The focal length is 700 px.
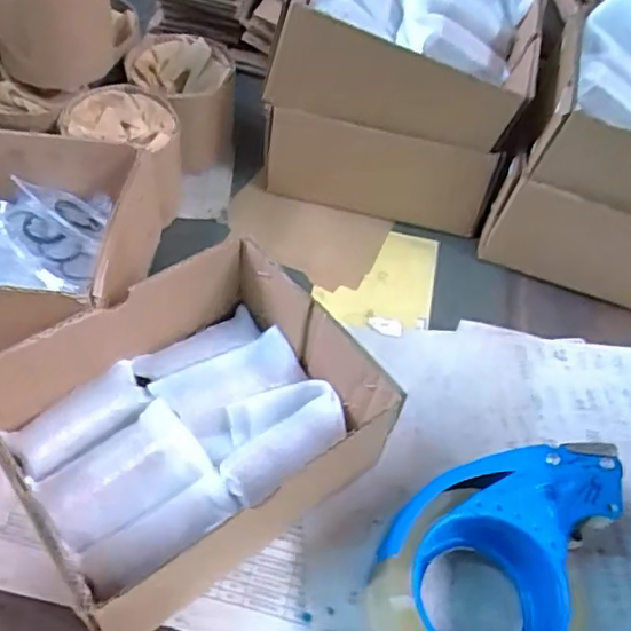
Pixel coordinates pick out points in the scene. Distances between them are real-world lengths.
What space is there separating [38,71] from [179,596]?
410 millimetres

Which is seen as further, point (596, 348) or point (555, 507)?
point (596, 348)

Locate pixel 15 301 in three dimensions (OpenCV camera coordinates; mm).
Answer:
(-176, -8, 401)

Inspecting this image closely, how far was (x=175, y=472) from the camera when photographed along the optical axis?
417mm

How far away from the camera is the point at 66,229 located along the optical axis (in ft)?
1.551

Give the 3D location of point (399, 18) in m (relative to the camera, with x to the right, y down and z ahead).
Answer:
(0.067, -0.238, 0.561)

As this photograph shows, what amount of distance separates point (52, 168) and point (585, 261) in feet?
1.337

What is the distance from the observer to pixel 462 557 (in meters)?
0.429

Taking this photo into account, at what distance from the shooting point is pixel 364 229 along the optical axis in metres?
0.593

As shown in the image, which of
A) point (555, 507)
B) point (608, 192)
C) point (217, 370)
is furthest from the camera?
point (608, 192)

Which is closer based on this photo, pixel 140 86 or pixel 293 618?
pixel 293 618

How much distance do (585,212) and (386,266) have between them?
15.1 cm

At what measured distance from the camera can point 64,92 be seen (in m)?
0.548

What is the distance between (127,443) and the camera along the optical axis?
41.6 centimetres

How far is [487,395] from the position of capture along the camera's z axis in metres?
0.501

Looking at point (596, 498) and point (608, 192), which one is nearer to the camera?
point (596, 498)

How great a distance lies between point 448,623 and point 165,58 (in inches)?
19.55

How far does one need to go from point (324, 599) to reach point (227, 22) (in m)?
0.550

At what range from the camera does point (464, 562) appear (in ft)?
1.411

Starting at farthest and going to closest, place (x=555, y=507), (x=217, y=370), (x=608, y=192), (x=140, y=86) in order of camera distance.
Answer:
(x=140, y=86) → (x=608, y=192) → (x=217, y=370) → (x=555, y=507)

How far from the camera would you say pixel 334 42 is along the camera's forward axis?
482 millimetres

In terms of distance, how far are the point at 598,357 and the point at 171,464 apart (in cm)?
32.9

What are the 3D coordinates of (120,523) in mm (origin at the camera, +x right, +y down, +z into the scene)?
(-111, 118, 398)
